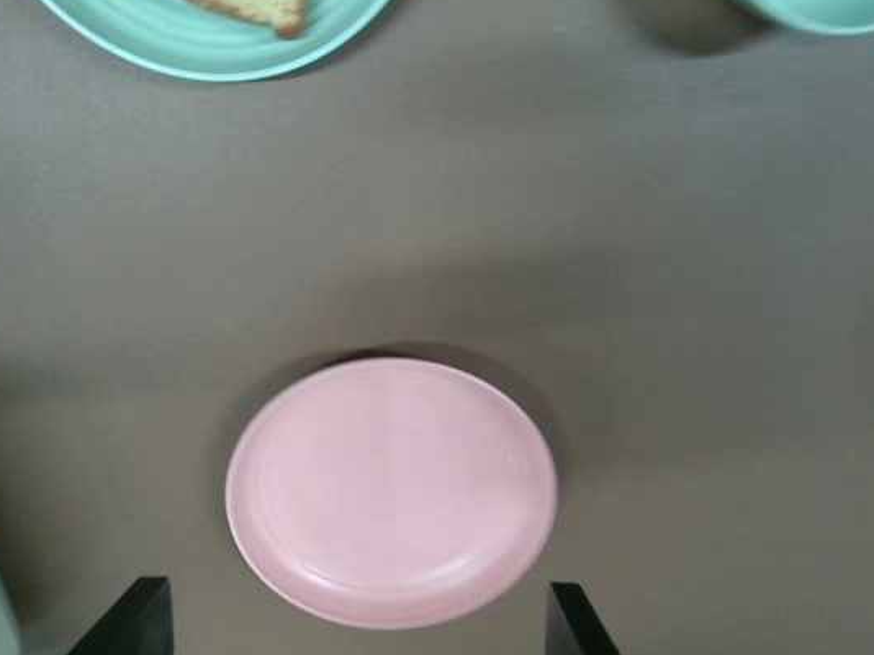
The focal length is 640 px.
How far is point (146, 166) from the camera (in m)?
0.32
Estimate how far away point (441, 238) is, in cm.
34.1
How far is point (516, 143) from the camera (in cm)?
32.2
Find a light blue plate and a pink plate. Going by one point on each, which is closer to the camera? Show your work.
Light blue plate: at (151, 27), depth: about 28.4 cm
Pink plate: at (390, 492), depth: about 40.3 cm
Depths: 28.4 < 40.3
Closer to the camera: light blue plate
